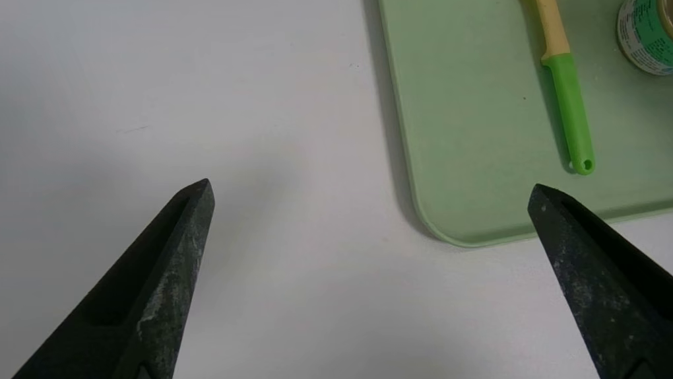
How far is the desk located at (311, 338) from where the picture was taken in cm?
~23.2 centimeters

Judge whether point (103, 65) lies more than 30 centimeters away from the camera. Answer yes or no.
no

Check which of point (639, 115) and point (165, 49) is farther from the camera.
point (639, 115)

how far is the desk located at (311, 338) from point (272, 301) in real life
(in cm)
~3.0 centimeters

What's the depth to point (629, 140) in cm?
~27.9 centimeters

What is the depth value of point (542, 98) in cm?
~27.2 centimeters

